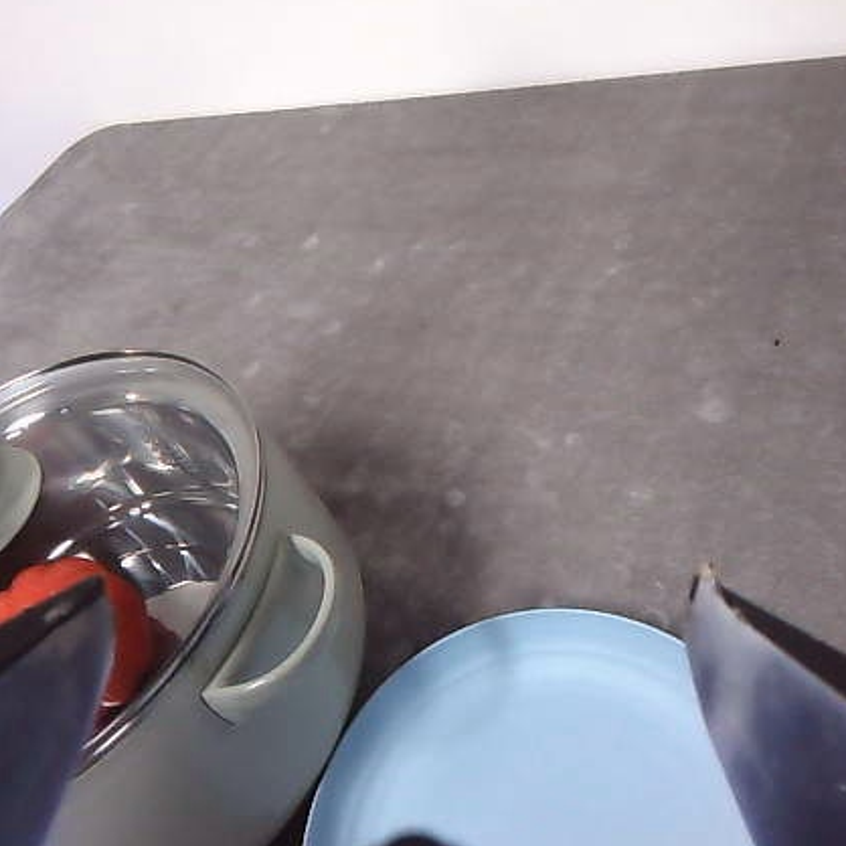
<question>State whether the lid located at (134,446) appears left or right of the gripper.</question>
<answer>Left.</answer>
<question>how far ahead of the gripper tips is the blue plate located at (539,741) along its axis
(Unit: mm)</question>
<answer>208 mm.</answer>
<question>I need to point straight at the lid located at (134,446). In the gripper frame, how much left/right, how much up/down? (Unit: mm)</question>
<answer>Left 139 mm, down 112 mm.</answer>
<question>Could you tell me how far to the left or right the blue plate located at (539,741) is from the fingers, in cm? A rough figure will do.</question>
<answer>Right 6 cm.</answer>
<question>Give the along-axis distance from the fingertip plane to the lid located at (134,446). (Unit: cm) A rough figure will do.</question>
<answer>33 cm.</answer>
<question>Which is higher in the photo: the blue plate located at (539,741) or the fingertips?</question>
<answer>The fingertips.</answer>
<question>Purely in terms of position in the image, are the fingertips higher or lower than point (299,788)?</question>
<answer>Higher.</answer>
